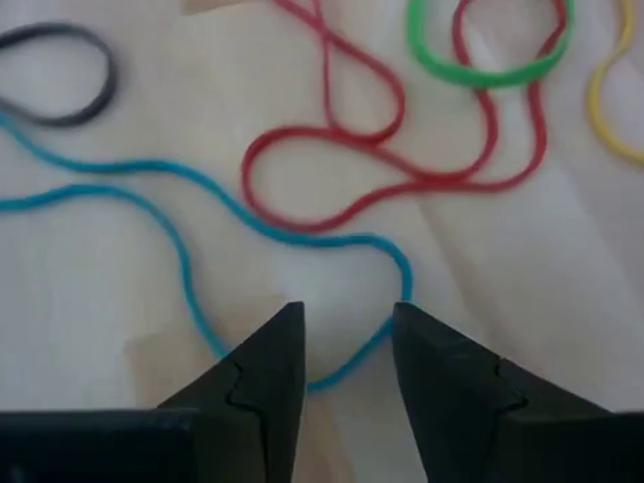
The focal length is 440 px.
How far from point (629, 326) is point (97, 314)?
1. 0.23 metres 2. 0.14 metres 3. 0.05 metres 4. 0.09 metres
2
What's the distance from my viewpoint to point (77, 440)?
1. 0.03 metres 2. 0.02 metres
1
Find the depth of point (629, 326).
1. 0.70 metres 2. 0.39 metres 3. 0.21 metres 4. 0.12 metres
4
Can you tell how far point (282, 263) is from the camera?
1. 0.12 metres 2. 0.25 metres
1
How far from the camera would you say point (538, 150) is?
1. 0.20 metres 2. 0.09 metres 3. 0.13 metres 4. 0.31 metres
3
Depth estimate for point (97, 314), please.
1. 0.11 metres 2. 0.06 metres 3. 0.03 metres 4. 0.20 metres
1
Range to point (544, 192)?
1. 0.21 metres 2. 0.56 metres 3. 0.34 metres 4. 0.13 metres
4
Depth estimate for point (67, 121), please.
1. 0.12 metres 2. 0.08 metres 3. 0.05 metres 4. 0.18 metres
1
